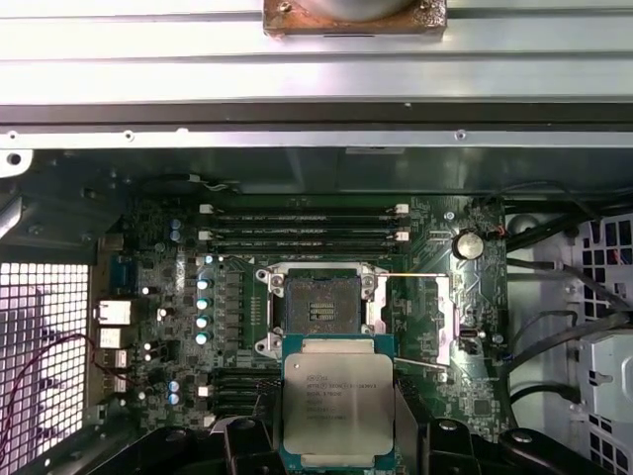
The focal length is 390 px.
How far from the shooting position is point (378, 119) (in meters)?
0.160

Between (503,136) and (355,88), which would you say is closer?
(503,136)

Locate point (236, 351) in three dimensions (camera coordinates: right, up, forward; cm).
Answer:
(-6.0, -8.5, 30.2)

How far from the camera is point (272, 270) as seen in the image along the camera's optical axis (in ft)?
0.998

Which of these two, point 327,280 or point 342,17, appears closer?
point 327,280

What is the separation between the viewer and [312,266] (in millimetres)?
304

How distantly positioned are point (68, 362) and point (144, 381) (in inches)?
2.45

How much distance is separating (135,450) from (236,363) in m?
0.209

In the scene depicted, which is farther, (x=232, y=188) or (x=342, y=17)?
(x=342, y=17)

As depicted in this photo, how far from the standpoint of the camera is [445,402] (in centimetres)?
29.7

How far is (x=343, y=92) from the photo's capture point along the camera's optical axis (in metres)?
0.330

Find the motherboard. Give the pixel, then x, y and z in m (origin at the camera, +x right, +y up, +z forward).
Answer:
(157, 297), at (-0.123, -0.044, 0.307)

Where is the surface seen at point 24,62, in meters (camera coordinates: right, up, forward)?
(-0.252, 0.155, 0.337)

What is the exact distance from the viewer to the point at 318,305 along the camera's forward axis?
0.301m

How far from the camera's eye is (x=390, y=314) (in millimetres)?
302

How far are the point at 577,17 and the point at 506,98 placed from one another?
0.093 metres

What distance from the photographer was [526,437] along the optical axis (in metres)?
0.105

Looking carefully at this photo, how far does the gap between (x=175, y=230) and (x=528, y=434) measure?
0.267 metres
